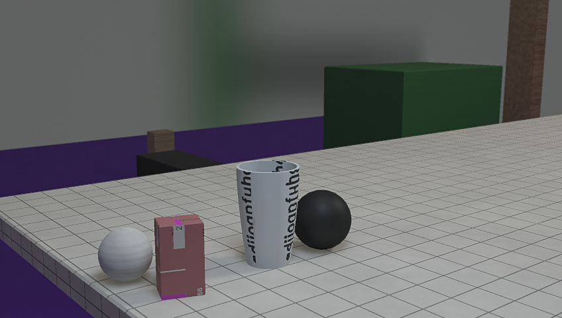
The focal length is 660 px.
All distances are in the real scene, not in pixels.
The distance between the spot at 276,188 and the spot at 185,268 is 0.103 metres.
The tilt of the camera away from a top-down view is 79 degrees.
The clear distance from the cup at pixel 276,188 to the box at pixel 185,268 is 0.051 metres.
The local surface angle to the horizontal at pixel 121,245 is 52 degrees.
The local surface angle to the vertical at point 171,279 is 0 degrees.
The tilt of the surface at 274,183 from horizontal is 88 degrees.
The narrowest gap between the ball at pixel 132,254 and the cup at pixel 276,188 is 0.080 metres.
